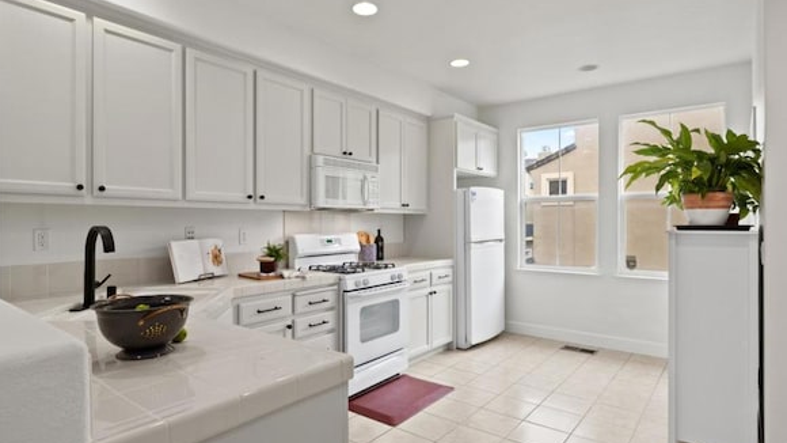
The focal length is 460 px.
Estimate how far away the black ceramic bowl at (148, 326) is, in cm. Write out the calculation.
Edge pixels: (92, 308), (191, 302)
Physical size: about 24.5 cm
Size in pixels = sqrt((191 - 92)^2 + (308 - 302)^2) = 99 px
Depth = focal length * physical size / size in pixels = 460 * 24.5 / 99 = 113.8 cm
